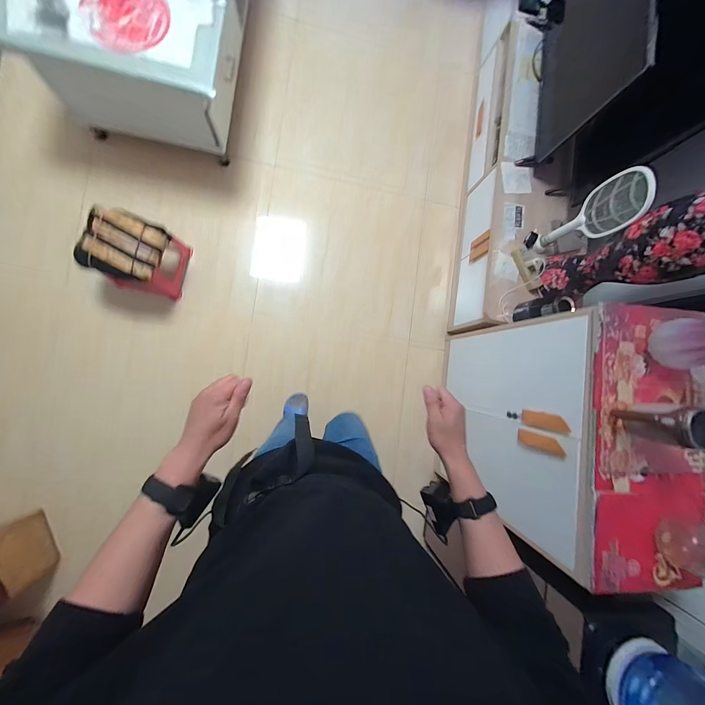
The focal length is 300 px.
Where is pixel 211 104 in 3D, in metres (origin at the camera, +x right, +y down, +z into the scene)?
(-0.541, -0.950, 1.151)

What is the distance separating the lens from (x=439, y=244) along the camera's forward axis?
5.414 ft

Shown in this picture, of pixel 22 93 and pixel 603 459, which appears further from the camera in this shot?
pixel 22 93

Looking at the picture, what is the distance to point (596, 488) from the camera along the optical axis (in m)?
0.720

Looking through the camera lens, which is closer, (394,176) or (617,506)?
(617,506)

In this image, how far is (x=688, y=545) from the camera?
68.3 centimetres

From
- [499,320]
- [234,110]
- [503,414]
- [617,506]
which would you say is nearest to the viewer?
[617,506]

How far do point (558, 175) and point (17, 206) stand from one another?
232.9cm

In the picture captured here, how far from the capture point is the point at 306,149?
150.3 cm

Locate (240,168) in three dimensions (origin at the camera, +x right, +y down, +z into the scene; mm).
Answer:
(-542, -890, 1455)

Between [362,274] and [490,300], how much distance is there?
60.6 centimetres

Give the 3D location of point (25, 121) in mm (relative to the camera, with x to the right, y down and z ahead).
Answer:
(-1406, -994, 1293)

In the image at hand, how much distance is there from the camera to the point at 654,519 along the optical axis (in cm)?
73.1

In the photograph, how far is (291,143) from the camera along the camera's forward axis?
4.876ft

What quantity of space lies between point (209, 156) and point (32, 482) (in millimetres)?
1645

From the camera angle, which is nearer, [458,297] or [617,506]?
[617,506]

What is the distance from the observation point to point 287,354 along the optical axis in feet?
4.738

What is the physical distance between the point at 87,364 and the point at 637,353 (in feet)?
6.540

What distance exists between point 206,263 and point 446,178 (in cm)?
130.2

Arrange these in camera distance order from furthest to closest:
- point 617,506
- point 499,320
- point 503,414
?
point 499,320
point 503,414
point 617,506

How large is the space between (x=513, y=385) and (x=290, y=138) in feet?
4.999

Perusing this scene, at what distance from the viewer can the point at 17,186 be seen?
4.357 feet

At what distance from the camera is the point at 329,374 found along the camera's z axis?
147.3 centimetres
